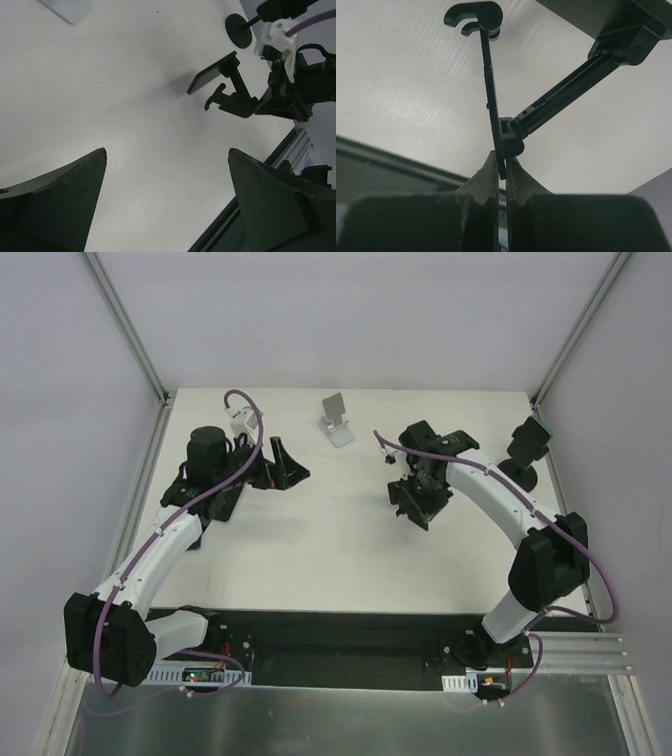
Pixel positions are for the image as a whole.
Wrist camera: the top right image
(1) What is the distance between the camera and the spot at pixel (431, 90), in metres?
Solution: It's 0.240 m away.
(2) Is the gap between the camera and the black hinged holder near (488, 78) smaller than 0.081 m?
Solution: no
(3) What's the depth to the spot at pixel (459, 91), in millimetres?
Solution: About 244 mm from the camera.
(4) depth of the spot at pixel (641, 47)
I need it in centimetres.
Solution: 11.6 cm from the camera.
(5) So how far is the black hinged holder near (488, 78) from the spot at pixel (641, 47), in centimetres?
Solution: The distance is about 8.9 cm.
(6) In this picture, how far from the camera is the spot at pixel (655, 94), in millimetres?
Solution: Approximately 270 mm.
